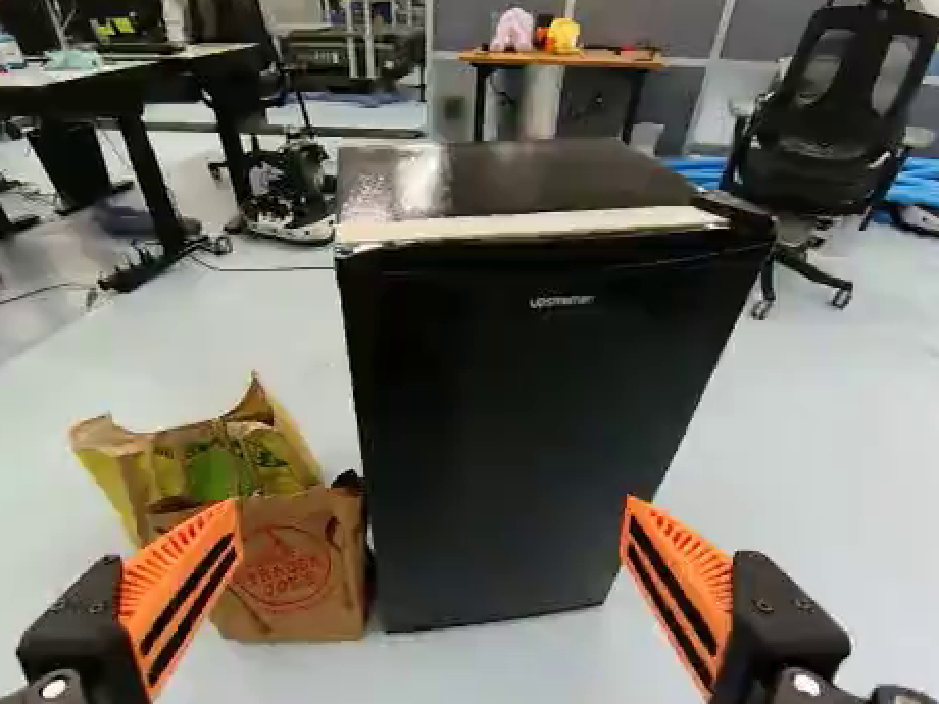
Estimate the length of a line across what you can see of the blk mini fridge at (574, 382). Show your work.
Actual size ≈ 44.4 cm
Edges: (351, 389), (708, 378)
Size in pixels = sqrt((708 - 351)^2 + (389 - 378)^2) = 357 px
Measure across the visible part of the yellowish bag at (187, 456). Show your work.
Actual size ≈ 43.8 cm
Edges: (98, 486), (292, 422)
Size in pixels = sqrt((292 - 98)^2 + (486 - 422)^2) = 204 px
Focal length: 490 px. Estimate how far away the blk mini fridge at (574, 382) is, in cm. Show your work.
Distance = focal length * actual size / size in pixels = 490 * 44.4 / 357 = 60.9 cm
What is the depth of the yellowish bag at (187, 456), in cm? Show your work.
Distance = focal length * actual size / size in pixels = 490 * 43.8 / 204 = 105.2 cm
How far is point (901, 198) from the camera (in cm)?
249.5
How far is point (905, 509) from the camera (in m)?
1.175
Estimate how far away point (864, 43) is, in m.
1.375
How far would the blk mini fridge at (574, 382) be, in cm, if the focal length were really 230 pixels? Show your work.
Distance = focal length * actual size / size in pixels = 230 * 44.4 / 357 = 28.6 cm
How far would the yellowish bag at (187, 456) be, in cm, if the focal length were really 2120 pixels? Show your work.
Distance = focal length * actual size / size in pixels = 2120 * 43.8 / 204 = 455.2 cm
